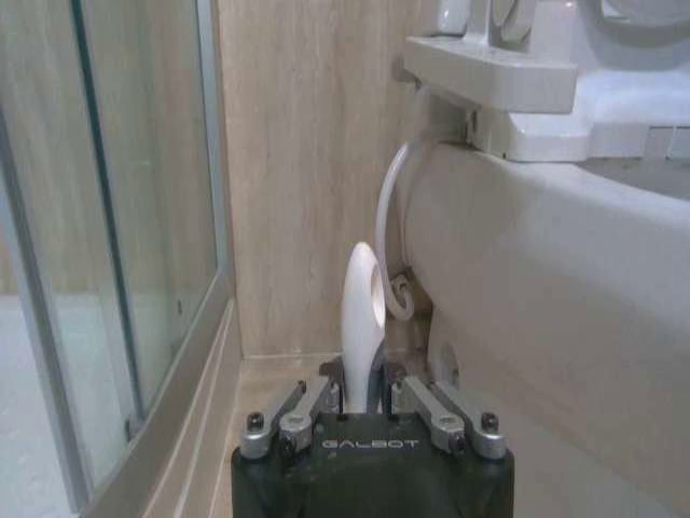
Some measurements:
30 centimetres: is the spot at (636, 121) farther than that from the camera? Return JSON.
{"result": true}
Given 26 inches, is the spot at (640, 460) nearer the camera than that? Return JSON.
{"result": true}
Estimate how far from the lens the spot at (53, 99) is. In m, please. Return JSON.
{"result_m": 0.271}
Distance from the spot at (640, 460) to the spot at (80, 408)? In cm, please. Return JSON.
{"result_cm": 48.2}
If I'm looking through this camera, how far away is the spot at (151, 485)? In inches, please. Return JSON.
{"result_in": 14.3}
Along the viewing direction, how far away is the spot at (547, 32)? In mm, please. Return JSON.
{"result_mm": 392}
